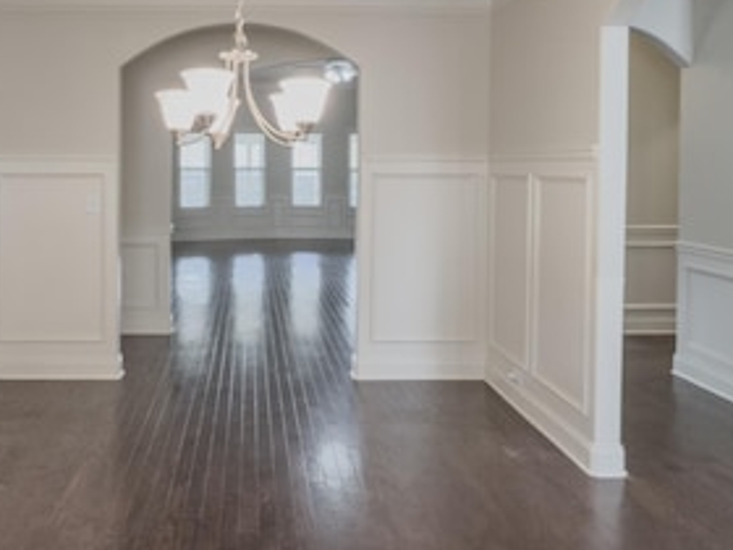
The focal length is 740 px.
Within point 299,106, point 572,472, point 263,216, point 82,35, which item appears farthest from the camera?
point 263,216

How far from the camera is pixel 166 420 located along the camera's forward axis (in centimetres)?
434

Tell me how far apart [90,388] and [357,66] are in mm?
2816

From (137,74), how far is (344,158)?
8346mm

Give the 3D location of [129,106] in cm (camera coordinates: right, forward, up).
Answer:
(-214, 630, 152)

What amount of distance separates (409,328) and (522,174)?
1.35m

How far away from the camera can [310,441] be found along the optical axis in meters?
4.13

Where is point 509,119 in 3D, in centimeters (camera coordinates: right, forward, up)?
(88, 487, 102)

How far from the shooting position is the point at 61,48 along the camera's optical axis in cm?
467

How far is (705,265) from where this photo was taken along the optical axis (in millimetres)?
5350

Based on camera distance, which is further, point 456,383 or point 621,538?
point 456,383

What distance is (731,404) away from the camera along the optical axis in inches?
202

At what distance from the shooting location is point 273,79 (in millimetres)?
11659

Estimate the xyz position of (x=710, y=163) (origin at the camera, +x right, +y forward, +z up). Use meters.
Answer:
(2.21, 5.23, 0.77)

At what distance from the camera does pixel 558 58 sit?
412 cm

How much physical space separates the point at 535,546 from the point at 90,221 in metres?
3.34

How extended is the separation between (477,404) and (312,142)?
399 inches

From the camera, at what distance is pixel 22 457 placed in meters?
3.69

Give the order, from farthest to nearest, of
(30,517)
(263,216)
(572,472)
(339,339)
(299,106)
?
(263,216) → (339,339) → (572,472) → (30,517) → (299,106)

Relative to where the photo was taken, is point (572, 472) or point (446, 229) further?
point (446, 229)

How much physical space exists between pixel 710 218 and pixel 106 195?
404 centimetres

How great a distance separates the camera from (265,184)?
14134mm

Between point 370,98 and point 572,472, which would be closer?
point 572,472
